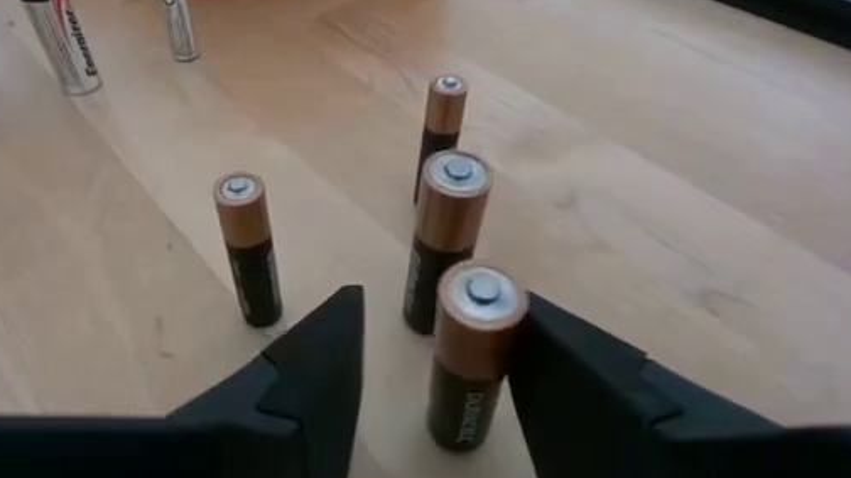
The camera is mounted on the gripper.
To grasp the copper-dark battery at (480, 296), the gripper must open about 13 millimeters.
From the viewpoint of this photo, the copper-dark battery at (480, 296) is 86 millimeters away.
